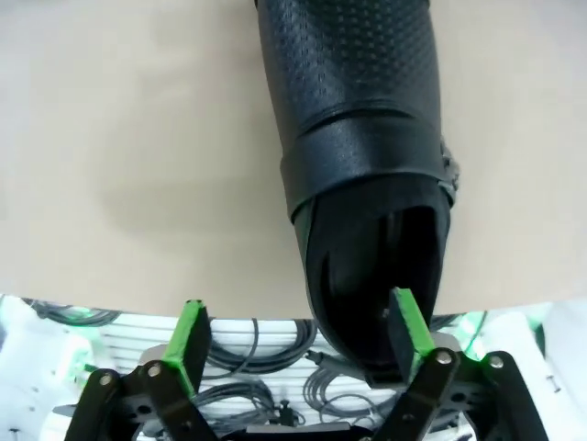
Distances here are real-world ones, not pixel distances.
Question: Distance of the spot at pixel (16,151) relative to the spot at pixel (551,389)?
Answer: 27.6 inches

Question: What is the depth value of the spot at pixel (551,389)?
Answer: 14.3 inches

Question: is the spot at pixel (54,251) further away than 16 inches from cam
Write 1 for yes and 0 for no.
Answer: 0

